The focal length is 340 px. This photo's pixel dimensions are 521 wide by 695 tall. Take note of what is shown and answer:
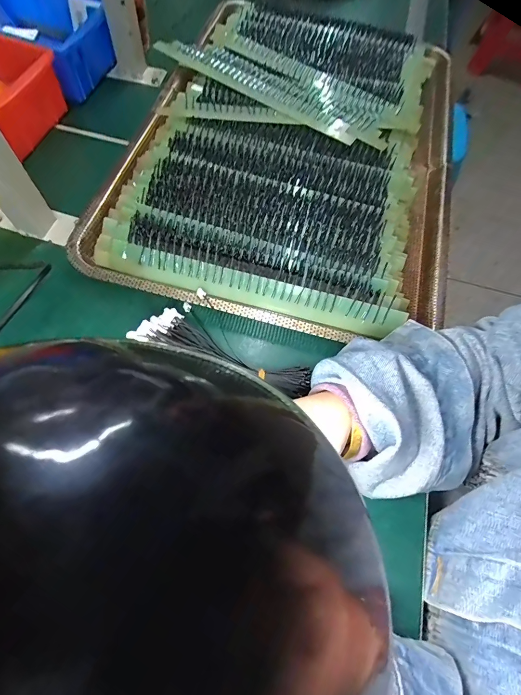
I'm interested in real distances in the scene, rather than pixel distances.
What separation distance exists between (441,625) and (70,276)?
0.44 meters

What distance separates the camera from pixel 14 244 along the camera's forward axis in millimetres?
374

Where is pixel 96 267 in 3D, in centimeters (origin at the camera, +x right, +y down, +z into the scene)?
(-16.5, -8.0, 34.9)

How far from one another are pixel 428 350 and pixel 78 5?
615 millimetres

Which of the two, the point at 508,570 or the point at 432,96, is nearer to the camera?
the point at 508,570

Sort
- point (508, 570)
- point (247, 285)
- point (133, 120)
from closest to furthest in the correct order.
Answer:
point (508, 570)
point (247, 285)
point (133, 120)

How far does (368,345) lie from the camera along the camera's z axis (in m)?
0.25

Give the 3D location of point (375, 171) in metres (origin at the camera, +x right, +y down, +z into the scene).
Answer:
(0.136, -0.205, 0.414)

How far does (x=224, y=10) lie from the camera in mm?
574

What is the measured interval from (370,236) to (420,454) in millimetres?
231

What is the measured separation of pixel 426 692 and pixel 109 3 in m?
0.71

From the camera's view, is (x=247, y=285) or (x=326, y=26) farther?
(x=326, y=26)

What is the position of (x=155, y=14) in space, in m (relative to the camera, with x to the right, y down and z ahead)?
(-0.165, -0.523, 0.571)

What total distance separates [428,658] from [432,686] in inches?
0.73

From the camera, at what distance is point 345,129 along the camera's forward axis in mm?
429

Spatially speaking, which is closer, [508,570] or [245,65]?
[508,570]

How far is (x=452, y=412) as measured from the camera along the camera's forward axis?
0.26 meters

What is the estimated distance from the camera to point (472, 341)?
285mm

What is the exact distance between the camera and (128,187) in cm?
39.1

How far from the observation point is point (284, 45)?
51.6 centimetres

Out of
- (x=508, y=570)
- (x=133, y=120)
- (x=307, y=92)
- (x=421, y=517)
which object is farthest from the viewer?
(x=133, y=120)

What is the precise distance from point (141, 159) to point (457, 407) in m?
0.43

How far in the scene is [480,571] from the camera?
0.711 feet
